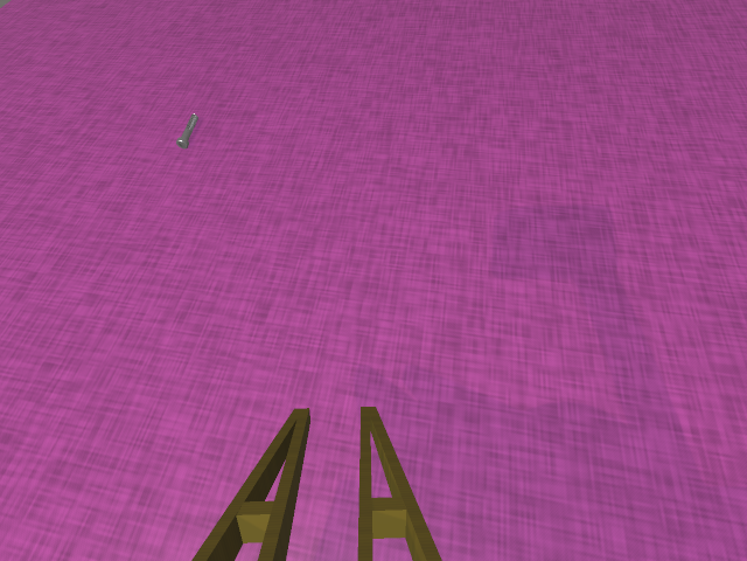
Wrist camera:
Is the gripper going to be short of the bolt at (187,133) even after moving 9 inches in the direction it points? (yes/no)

no

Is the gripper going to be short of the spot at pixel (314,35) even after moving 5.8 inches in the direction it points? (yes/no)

yes

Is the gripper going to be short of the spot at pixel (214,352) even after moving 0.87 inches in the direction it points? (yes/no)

yes

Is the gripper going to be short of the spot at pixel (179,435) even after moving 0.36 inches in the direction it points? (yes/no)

yes

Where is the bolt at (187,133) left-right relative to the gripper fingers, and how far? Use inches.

It's 3.8 inches left.

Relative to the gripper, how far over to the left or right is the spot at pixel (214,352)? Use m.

Estimate: 0.054 metres left.

